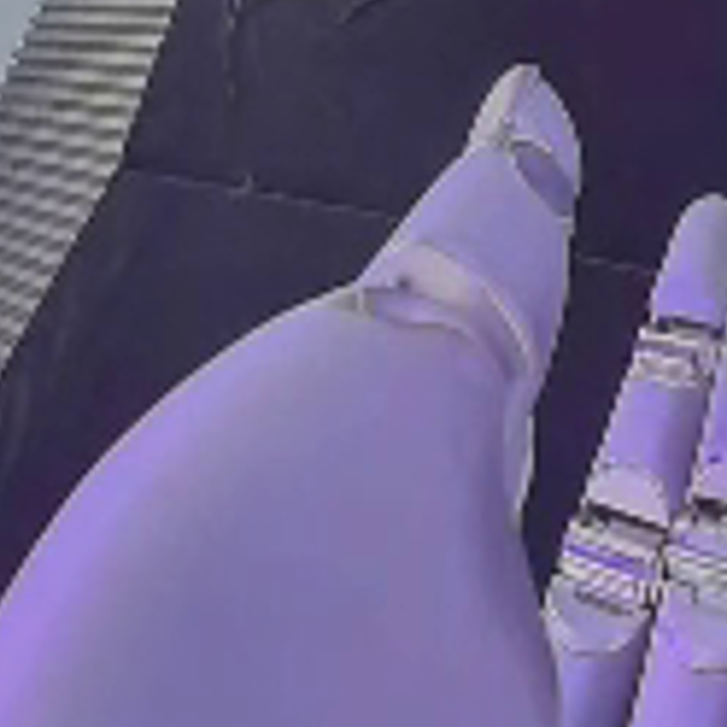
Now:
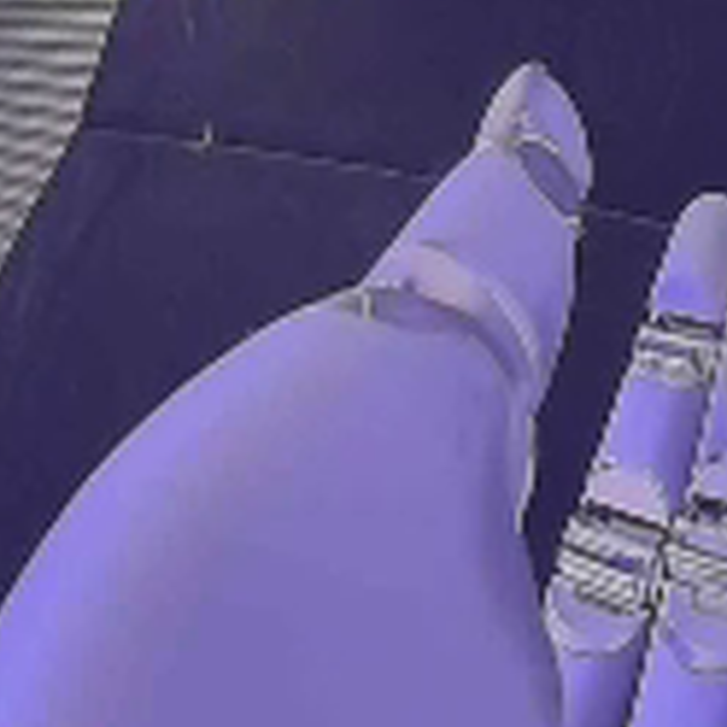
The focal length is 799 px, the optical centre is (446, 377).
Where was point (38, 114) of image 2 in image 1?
[78, 154]
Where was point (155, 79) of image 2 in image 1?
[194, 125]
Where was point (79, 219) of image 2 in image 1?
[117, 262]
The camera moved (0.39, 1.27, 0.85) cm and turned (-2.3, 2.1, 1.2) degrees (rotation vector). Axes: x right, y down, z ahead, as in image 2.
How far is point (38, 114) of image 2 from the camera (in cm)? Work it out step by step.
Same point in image 1: (78, 154)
Lens distortion: too large to triangulate
Depth ≈ 122.8 cm
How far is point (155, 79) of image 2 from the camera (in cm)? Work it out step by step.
Same point in image 1: (194, 125)
Lens distortion: too large to triangulate
Depth ≈ 112.0 cm
